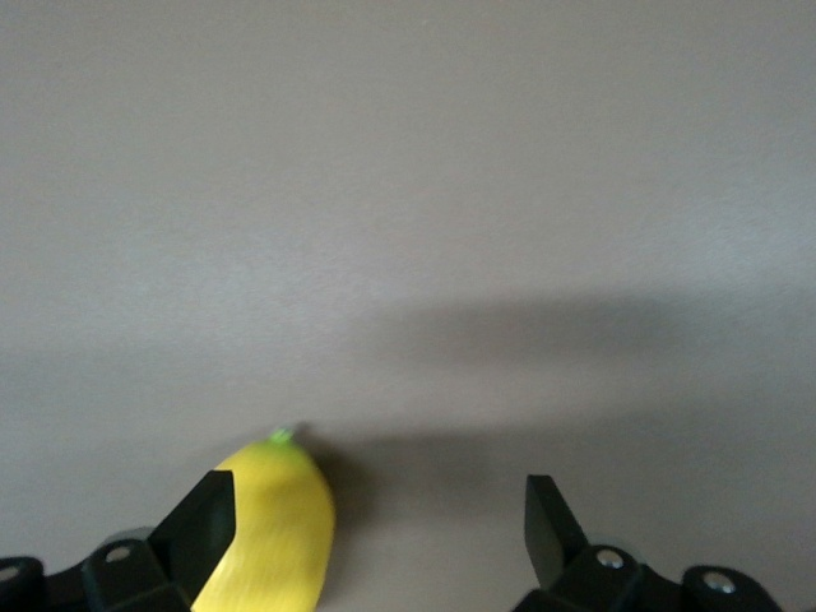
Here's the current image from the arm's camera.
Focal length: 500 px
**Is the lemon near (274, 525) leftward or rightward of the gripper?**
Left.

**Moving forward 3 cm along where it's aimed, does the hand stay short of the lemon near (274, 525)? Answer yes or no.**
No.

